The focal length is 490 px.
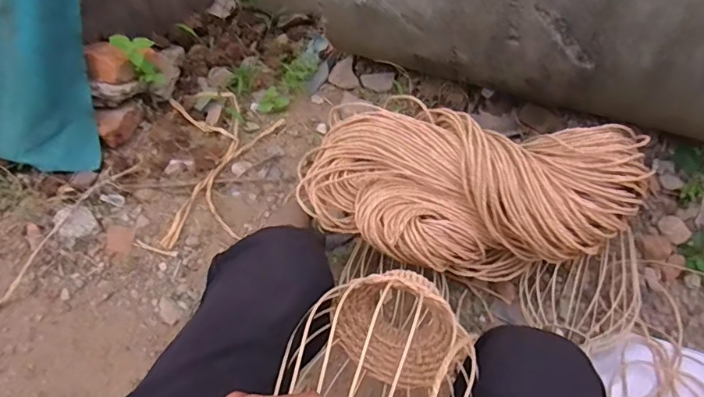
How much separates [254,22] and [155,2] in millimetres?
280

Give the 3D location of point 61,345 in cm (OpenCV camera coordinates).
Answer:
(-50.2, 25.3, 83.9)

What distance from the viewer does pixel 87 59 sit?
1.006m

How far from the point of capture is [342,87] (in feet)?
3.899

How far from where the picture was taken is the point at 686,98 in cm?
83.6

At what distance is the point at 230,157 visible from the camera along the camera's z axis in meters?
1.069

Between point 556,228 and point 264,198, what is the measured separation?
56.6 centimetres

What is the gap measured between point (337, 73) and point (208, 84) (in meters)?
0.319

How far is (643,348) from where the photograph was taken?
2.628 feet

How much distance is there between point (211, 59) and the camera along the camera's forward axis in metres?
1.200

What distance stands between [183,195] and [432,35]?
1.945ft

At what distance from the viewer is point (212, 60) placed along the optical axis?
3.933 ft

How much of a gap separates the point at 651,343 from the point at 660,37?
50.6cm

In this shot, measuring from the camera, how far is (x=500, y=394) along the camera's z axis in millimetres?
365

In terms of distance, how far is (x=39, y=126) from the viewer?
99.8 cm

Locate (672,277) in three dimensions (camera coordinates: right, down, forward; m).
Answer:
(0.599, 0.148, 0.909)

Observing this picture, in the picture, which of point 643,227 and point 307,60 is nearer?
point 643,227

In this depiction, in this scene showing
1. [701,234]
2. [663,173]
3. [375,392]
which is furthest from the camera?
[663,173]

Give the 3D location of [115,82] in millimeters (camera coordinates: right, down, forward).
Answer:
(-500, -246, 1030)

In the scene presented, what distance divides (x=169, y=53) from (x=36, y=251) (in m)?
0.572

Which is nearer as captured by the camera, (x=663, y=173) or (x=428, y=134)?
(x=428, y=134)

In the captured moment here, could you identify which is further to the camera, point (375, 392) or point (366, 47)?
point (366, 47)

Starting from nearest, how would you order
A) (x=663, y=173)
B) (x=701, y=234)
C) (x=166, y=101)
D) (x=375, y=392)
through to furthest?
(x=375, y=392), (x=701, y=234), (x=663, y=173), (x=166, y=101)
